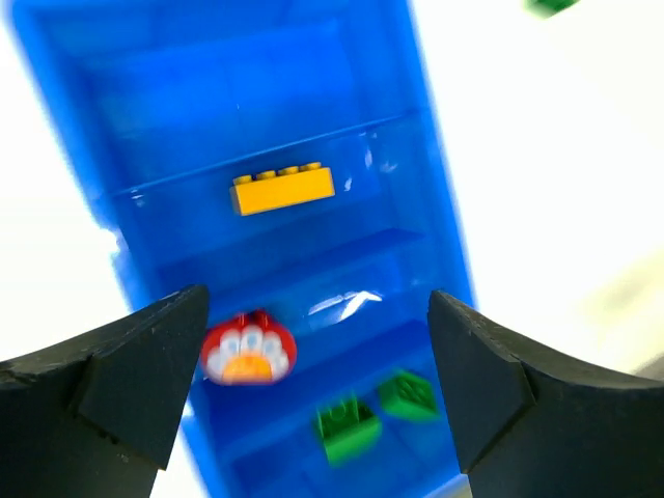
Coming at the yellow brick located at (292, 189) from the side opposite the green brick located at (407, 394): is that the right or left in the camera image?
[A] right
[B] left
B
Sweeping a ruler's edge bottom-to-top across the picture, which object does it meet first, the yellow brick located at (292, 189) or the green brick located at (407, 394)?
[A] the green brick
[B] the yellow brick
A
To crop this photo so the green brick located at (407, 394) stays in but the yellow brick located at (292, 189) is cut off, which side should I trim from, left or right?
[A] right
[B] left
B
